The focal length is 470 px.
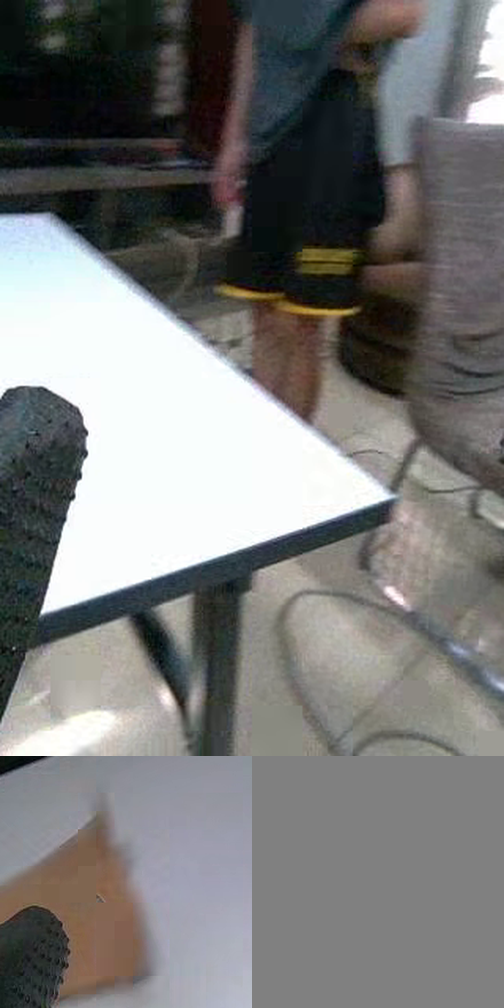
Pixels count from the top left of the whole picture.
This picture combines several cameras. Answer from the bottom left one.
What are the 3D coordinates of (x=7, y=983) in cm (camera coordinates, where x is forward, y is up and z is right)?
(7.3, -1.5, -1.8)

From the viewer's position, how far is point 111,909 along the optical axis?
0.939 ft

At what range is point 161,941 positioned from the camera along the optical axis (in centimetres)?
25.0

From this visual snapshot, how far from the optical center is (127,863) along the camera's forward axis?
34.3 centimetres

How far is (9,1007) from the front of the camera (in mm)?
73

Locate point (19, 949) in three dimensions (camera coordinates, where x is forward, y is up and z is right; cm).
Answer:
(8.0, -1.1, -1.7)

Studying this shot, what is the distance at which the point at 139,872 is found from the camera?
32.7 cm

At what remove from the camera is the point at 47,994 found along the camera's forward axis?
0.306 ft

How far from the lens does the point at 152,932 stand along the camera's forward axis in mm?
260

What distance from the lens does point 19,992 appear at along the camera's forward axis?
0.077 metres

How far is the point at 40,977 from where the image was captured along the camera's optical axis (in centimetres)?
8.8
